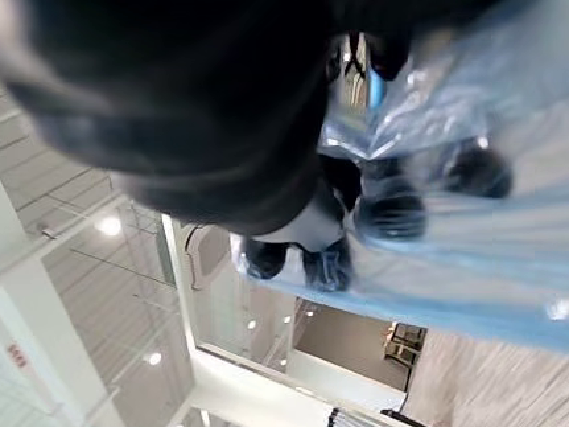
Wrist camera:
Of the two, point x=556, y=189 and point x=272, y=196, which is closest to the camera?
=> point x=272, y=196
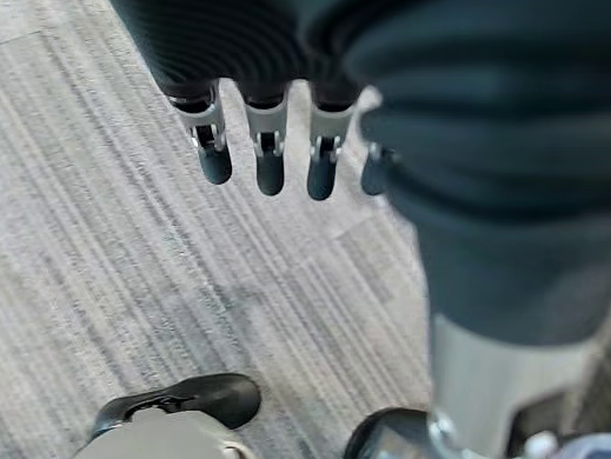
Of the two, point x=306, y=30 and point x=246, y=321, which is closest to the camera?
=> point x=306, y=30
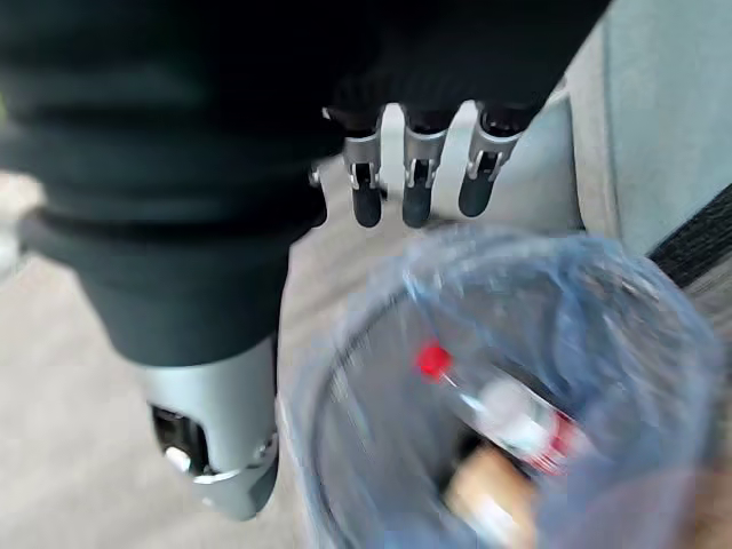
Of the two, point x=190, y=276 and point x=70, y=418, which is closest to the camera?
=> point x=190, y=276
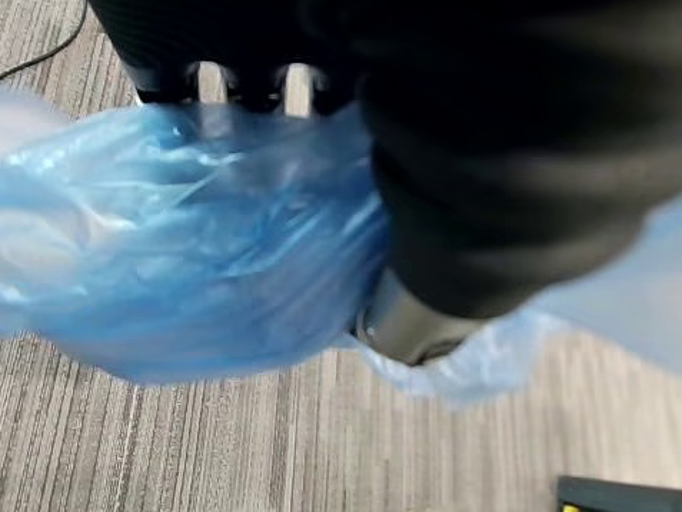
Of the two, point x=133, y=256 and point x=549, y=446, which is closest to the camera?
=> point x=133, y=256
